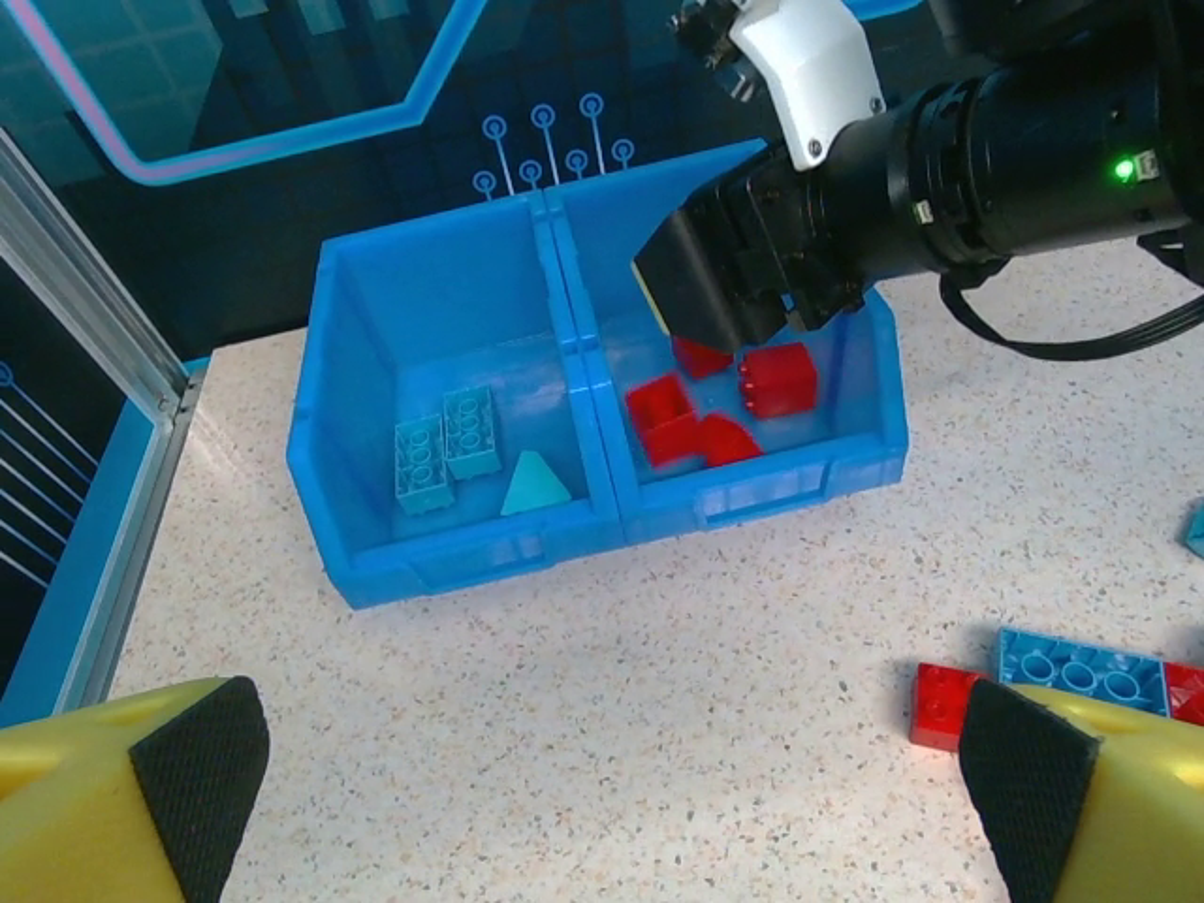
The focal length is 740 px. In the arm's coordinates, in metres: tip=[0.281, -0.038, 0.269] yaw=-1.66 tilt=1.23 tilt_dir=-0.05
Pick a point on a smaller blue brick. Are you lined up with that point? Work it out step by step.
Smaller blue brick: at (1110, 676)
Spot straight below the gripper: below the picture
Offset right in the picture ≈ 0.188 m
Offset up in the picture ≈ 0.108 m
Picture right, in the arm's axes = (cos(yaw), sin(yaw)) = (cos(-1.66), sin(-1.66)) = (-0.089, -0.996)
Picture up, in the arm's axes = (-sin(yaw), cos(yaw)) = (0.996, -0.089)
Move = offset right × picture right + offset up × picture up = 0.188 × (-0.089, -0.996) + 0.108 × (0.996, -0.089) = (0.091, -0.197) m
Target = tip + move = (0.281, -0.038) + (0.091, -0.197) = (0.372, -0.235) m
Length of the move = √(0.091² + (-0.197)²) = 0.217 m
Lined up (within 0.02 m)? 0.217 ≥ 0.02, so no
